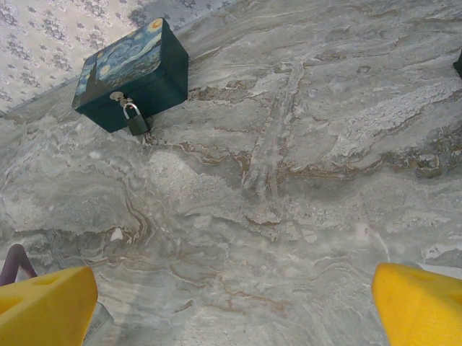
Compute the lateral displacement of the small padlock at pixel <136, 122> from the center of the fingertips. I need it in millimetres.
left 150

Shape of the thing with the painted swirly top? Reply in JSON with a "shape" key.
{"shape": "rectangular box"}

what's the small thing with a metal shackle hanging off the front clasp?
It's a padlock.

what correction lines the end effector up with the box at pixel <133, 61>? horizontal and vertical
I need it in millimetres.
left 147 / up 44

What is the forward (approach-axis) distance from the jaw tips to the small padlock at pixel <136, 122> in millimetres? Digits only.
363

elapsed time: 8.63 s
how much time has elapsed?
8.63 s have elapsed.

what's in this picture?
A locked, dark box with a painted lid sits on a grey marbled surface near a floral-patterned backdrop, with two yellow gripper fingers at the bottom edge.

